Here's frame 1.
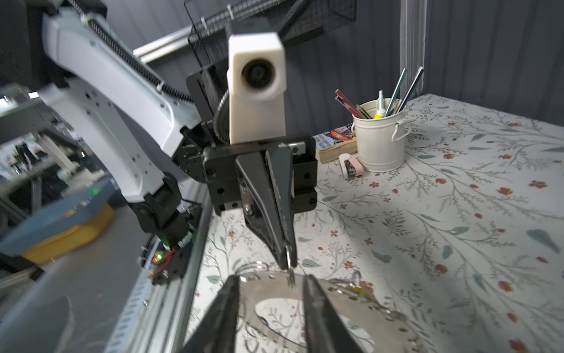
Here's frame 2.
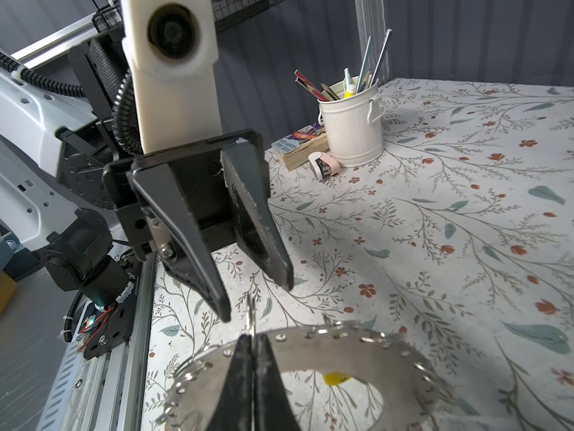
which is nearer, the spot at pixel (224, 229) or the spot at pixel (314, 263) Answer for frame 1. The spot at pixel (314, 263)
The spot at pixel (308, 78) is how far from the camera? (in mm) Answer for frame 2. About 675 mm
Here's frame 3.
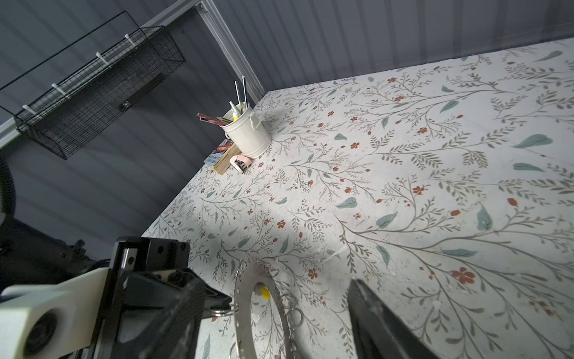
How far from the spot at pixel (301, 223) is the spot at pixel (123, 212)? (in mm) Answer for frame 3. About 610 mm
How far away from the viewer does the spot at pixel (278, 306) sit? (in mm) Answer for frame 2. About 289 mm
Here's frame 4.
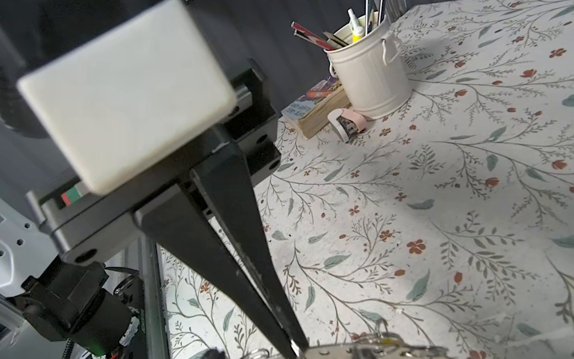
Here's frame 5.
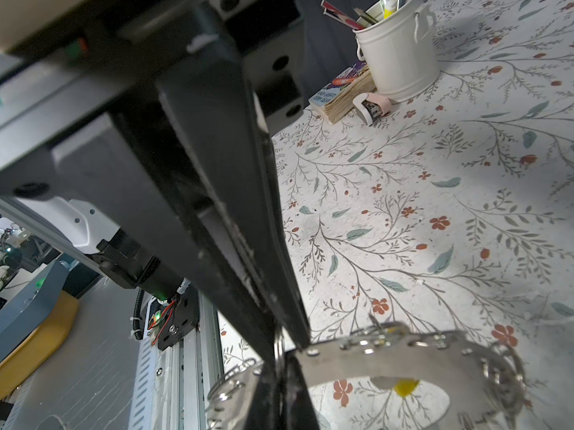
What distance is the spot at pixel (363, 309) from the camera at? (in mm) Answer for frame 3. About 78 mm
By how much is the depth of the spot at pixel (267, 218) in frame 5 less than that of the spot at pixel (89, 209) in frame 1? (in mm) 507 mm
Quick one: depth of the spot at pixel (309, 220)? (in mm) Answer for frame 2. About 382 mm
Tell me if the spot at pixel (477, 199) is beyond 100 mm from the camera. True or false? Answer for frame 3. True
